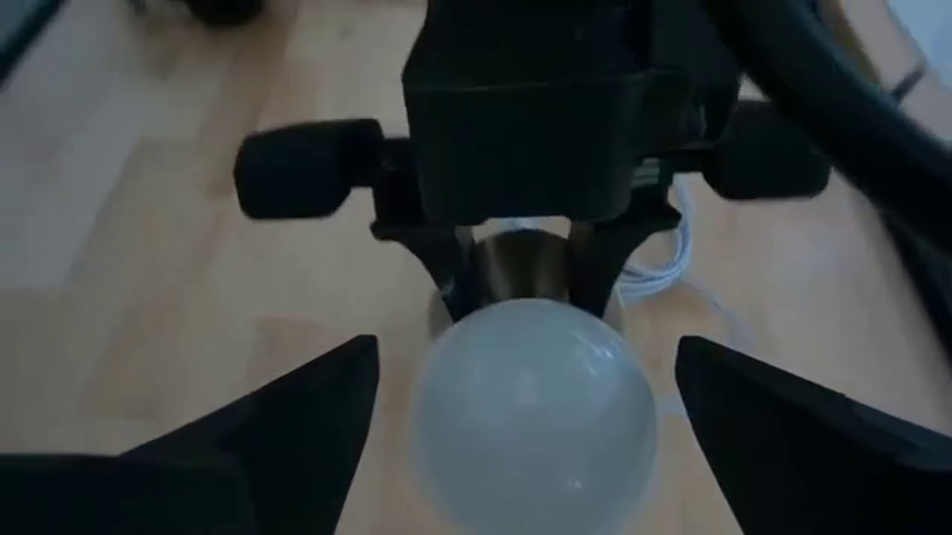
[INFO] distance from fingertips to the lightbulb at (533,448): 2.1 cm.
